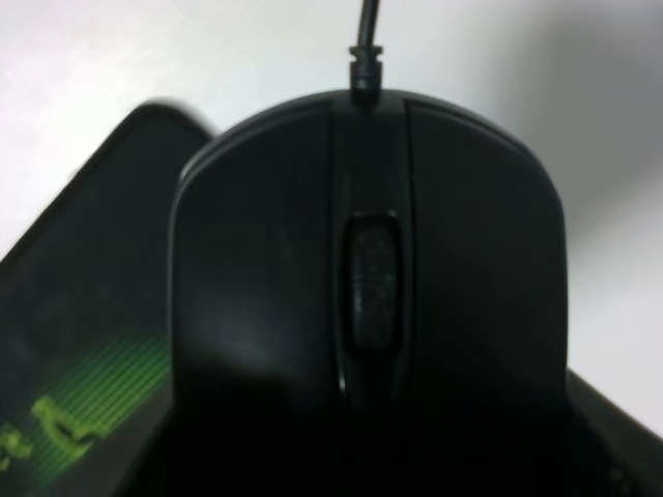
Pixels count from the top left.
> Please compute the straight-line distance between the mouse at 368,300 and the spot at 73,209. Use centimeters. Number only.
21.4
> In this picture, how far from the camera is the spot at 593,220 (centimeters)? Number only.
26.1
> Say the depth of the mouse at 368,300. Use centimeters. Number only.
8.7
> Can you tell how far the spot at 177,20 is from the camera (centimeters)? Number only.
23.7
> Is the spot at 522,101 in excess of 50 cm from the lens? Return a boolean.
false
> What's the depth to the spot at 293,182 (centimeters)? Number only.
8.9
